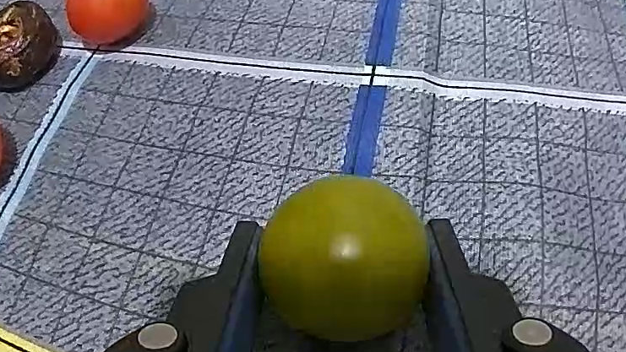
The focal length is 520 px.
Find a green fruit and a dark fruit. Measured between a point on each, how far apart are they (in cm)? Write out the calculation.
Green fruit: at (345, 245), depth ≈ 9.4 cm
Dark fruit: at (17, 46), depth ≈ 16.2 cm
Gap in the image plane ≈ 12.7 cm
Depth gap = 16.2 - 9.4 = 6.8 cm
Distance = √(gap in the image plane² + depth gap²) = √(12.7² + 6.8²) = 14.4 cm
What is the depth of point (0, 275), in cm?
12.2
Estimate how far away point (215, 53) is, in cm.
17.7
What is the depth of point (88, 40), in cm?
17.3
